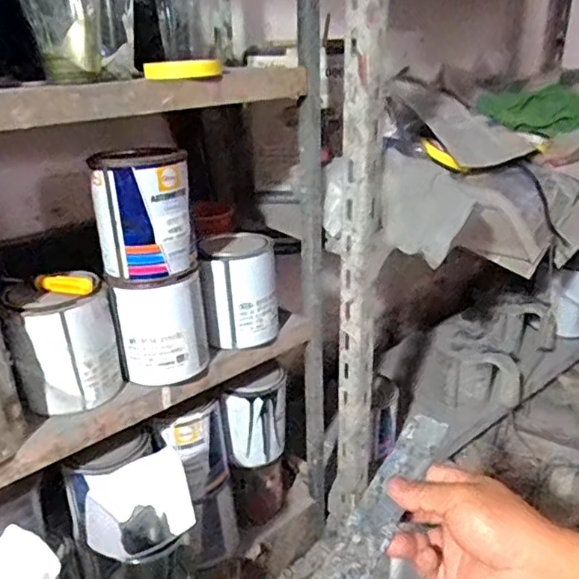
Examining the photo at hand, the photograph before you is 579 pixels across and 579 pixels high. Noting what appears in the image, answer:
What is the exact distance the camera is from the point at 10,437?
59.5 cm

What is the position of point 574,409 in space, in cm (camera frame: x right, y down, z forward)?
(68.0, 28.7, 140.5)

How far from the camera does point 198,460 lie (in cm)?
80.0

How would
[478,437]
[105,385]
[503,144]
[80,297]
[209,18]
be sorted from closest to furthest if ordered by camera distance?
[80,297] < [105,385] < [209,18] < [503,144] < [478,437]

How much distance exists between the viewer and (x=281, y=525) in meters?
0.97

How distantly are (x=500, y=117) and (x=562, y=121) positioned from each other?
132 millimetres

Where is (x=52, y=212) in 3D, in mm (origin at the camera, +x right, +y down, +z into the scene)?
(-352, -115, 874)

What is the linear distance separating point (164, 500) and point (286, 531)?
375 mm

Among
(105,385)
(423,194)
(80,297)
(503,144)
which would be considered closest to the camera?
(80,297)

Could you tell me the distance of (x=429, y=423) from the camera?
48.8 centimetres

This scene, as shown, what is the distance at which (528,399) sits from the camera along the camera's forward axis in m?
1.37

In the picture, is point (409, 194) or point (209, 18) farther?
point (209, 18)

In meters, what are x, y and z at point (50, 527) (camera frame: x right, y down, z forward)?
(-0.314, 0.312, 0.771)

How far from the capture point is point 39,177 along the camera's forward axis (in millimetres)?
849

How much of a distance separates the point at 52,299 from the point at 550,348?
1.27 meters

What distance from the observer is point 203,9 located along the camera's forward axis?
0.91 meters

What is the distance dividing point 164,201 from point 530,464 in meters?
0.98

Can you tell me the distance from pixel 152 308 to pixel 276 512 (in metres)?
0.47

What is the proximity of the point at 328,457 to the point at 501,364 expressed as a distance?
449 millimetres

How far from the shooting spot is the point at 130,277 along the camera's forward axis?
0.65m

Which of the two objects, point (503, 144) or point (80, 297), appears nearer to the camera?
point (80, 297)

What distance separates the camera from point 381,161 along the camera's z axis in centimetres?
76.7

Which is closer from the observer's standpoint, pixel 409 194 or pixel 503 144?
pixel 409 194
